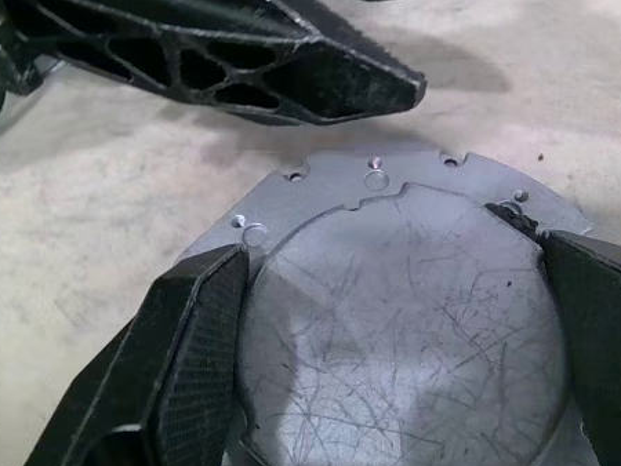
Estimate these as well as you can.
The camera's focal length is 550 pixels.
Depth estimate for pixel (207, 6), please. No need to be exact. Roughly 0.09m from the viewpoint.
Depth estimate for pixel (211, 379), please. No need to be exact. Roughly 0.08m from the viewpoint.
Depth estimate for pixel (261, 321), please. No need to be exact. Roughly 0.10m from the viewpoint.
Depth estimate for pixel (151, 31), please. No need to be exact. Roughly 0.09m from the viewpoint.
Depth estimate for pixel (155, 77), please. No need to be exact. Roughly 0.10m from the viewpoint.
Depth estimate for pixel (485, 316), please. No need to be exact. Roughly 0.09m from the viewpoint.
